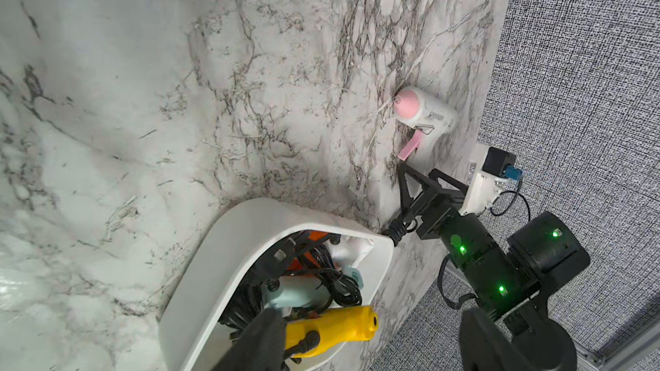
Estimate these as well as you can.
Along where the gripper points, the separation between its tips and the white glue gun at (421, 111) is 265 millimetres.
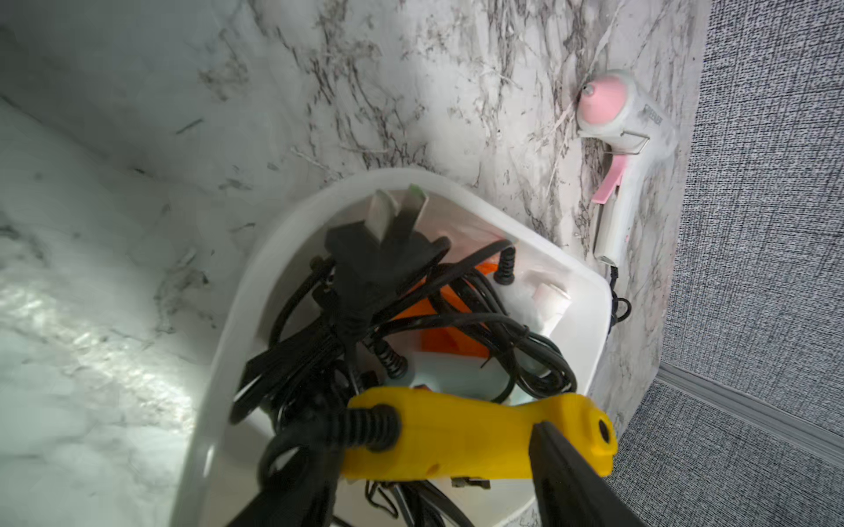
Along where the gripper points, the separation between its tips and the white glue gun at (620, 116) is 176 millimetres.
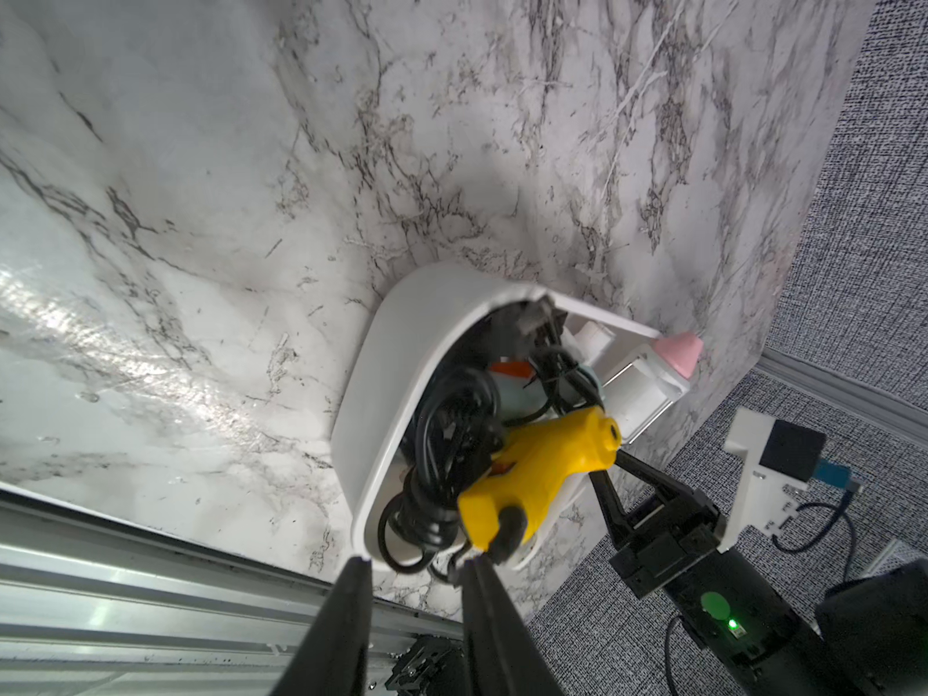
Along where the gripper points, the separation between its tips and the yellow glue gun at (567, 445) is 77 millimetres.
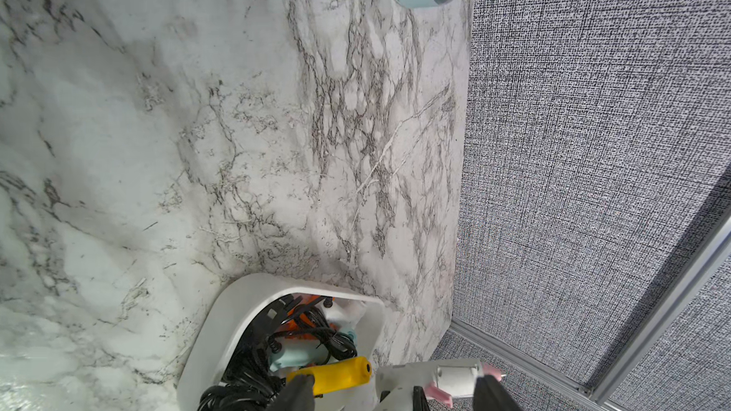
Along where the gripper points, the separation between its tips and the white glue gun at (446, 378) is 159 millimetres.
